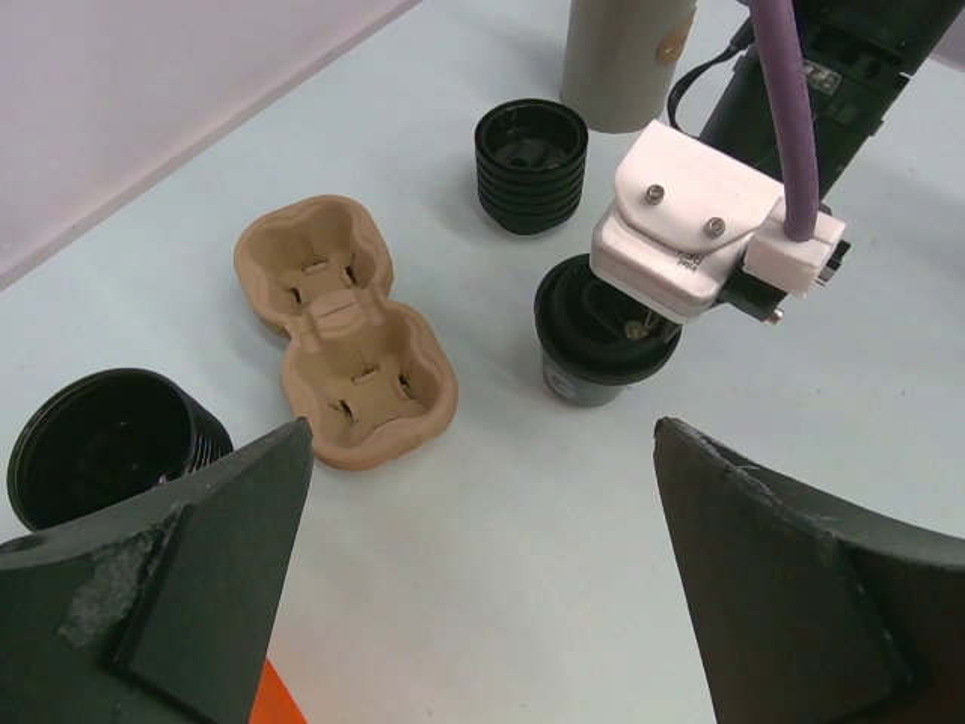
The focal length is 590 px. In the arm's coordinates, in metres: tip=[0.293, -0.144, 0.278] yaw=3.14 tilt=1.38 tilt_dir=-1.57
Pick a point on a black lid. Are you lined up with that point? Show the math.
Black lid: at (584, 315)
Going straight down, the gripper lands at: (497, 587)
Offset right in the image ~ 0.055 m
Offset up in the image ~ 0.135 m
Image right, in the arm's axes = (cos(yaw), sin(yaw)) = (cos(3.14), sin(3.14)) = (-1.000, 0.002)
Image up, in the arm's axes = (-sin(yaw), cos(yaw)) = (-0.002, -1.000)
Move = offset right * image right + offset up * image up = 0.055 * (-1.000, 0.002) + 0.135 * (-0.002, -1.000) = (-0.055, -0.135) m
Target = tip + move = (0.293, -0.144) + (-0.055, -0.135) = (0.238, -0.279) m
Distance to move = sqrt((-0.055)**2 + (-0.135)**2) = 0.146 m
Lined up (within 0.02 m)? 0.146 >= 0.02, so no
